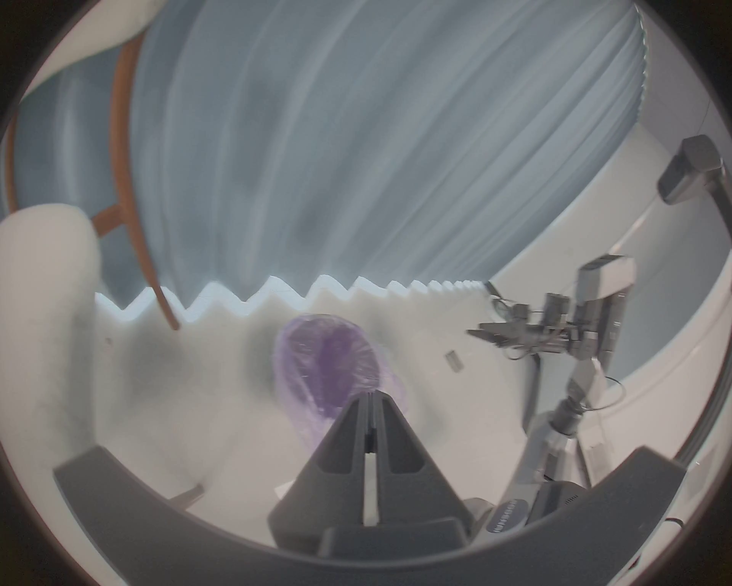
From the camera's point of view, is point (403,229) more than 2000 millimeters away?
No
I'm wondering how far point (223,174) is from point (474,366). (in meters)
It comes to 1.371 meters.
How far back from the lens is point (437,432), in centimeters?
Its depth is about 66.9 centimeters.
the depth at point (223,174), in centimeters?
Close to 32.1 centimeters.
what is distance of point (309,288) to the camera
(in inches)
That's 29.1 inches.
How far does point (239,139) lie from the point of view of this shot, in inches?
Depth: 11.0 inches.
